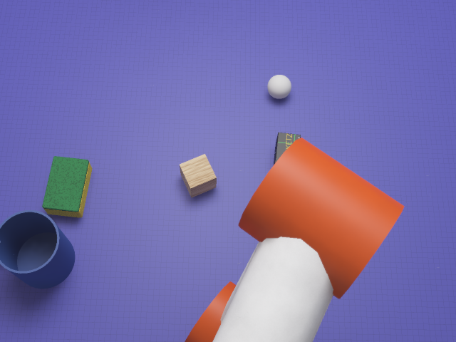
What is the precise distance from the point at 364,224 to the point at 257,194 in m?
0.09

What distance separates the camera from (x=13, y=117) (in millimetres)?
1035

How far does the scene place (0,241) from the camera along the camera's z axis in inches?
34.12

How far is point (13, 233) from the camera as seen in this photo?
903 millimetres

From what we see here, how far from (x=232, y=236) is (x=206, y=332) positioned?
0.26 m

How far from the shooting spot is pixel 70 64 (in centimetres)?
107.4

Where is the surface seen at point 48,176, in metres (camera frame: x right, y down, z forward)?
(-0.286, 0.009, 0.998)

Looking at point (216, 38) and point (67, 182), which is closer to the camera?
point (67, 182)

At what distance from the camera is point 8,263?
2.921 feet

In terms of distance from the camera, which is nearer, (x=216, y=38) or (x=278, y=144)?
(x=278, y=144)

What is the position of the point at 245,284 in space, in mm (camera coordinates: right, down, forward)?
(15, 95, 526)

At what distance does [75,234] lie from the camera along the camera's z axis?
3.163 ft

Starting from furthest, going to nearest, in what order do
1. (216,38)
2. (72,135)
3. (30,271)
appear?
(216,38) → (72,135) → (30,271)

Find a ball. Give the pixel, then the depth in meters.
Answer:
(279, 86), 1.025 meters

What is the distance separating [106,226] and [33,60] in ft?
1.07

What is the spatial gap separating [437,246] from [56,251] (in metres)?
0.57

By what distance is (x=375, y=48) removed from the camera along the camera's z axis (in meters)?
1.10

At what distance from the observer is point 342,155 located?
102.3cm
